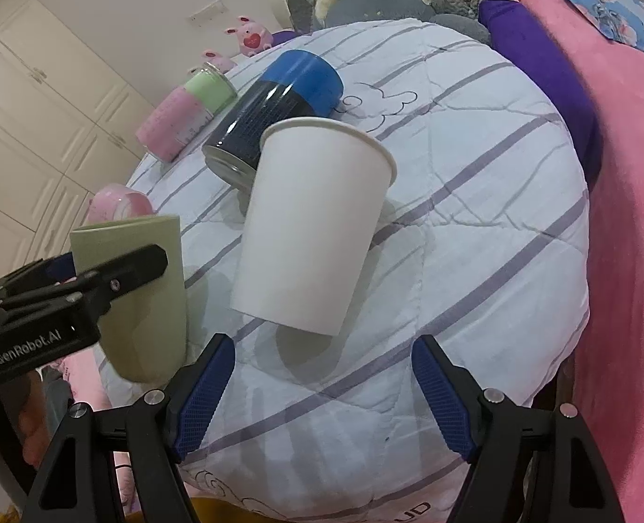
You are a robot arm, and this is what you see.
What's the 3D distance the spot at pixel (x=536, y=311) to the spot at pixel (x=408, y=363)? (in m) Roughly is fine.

0.07 m

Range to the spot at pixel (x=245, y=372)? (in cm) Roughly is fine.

16 cm

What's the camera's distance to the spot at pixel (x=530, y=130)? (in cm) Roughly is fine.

14 cm

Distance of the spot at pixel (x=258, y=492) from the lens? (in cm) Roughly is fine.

13 cm

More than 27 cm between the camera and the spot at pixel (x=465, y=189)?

no

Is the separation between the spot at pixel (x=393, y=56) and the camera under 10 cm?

no

